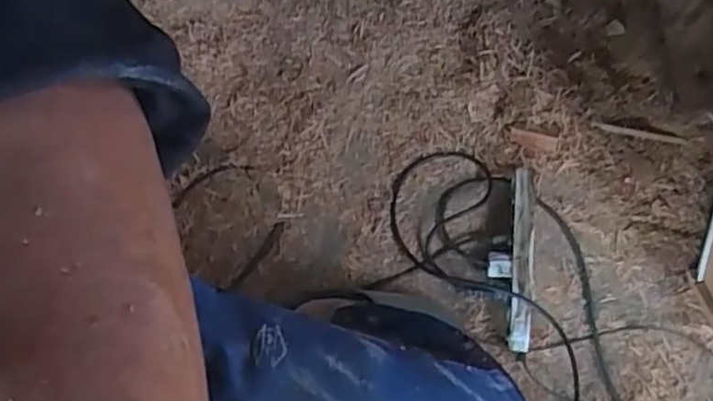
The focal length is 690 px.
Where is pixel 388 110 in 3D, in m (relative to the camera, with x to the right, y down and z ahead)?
(0.053, -0.147, 1.124)

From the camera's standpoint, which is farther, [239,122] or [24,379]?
[239,122]

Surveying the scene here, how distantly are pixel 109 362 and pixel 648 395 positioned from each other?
98.8cm

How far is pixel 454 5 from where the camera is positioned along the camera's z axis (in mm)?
1113

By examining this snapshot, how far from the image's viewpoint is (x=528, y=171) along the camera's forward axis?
1025mm

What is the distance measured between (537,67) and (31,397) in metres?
1.018

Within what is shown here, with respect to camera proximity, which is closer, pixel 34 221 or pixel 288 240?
pixel 34 221

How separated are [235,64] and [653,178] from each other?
700mm

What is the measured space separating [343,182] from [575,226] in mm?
366

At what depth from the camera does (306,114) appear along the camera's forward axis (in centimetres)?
112.4

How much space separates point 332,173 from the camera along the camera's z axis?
3.598 ft

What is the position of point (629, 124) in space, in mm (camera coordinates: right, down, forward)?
(433, -120, 1077)

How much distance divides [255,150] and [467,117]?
34.2 centimetres

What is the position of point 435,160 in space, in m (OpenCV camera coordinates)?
(0.125, -0.063, 1.089)

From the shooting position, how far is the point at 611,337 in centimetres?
100.9

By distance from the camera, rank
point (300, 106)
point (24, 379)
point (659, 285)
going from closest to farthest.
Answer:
point (24, 379) < point (659, 285) < point (300, 106)

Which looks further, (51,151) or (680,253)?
(680,253)

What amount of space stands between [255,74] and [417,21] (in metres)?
0.279

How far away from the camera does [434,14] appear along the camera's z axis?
1.117 metres

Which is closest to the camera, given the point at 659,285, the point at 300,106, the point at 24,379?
the point at 24,379

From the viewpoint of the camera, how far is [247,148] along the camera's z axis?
111.1 cm

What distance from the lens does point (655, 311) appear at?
1.014 metres

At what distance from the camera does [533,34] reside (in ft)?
3.648
